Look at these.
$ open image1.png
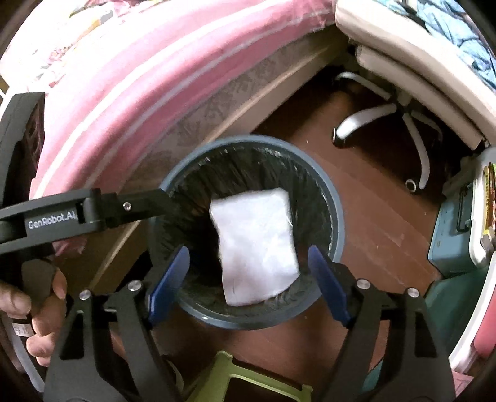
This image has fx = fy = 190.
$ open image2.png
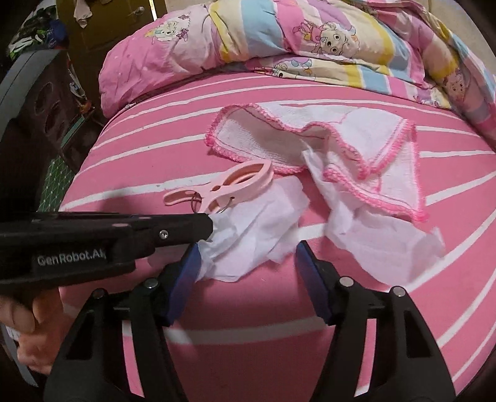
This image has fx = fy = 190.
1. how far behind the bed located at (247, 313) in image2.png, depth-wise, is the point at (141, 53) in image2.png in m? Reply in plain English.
Depth-wise, the point at (141, 53) in image2.png exceeds the bed located at (247, 313) in image2.png by 0.169 m.
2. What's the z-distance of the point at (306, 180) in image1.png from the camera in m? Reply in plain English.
The camera is separated from the point at (306, 180) in image1.png by 0.275 m.
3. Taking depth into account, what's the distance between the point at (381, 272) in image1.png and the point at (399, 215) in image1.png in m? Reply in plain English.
The Euclidean distance from the point at (381, 272) in image1.png to the point at (399, 215) in image1.png measures 0.192 m.
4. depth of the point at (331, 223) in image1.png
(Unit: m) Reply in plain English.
The point at (331, 223) in image1.png is at a depth of 0.235 m.
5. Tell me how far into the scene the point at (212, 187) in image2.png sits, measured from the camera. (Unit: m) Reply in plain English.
The z-distance from the camera to the point at (212, 187) in image2.png is 0.146 m.
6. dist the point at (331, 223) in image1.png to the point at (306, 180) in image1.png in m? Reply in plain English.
The estimated distance from the point at (306, 180) in image1.png to the point at (331, 223) in image1.png is 0.075 m.
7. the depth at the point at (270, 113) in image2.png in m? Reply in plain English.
The range from the camera to the point at (270, 113) in image2.png is 0.144 m.
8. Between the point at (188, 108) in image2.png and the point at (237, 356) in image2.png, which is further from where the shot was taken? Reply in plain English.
Of the point at (237, 356) in image2.png and the point at (188, 108) in image2.png, the one farther from the camera is the point at (188, 108) in image2.png.
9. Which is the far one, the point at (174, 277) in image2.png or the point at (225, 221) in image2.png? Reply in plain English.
From the camera's viewpoint, the farther of the point at (174, 277) in image2.png and the point at (225, 221) in image2.png is the point at (225, 221) in image2.png.
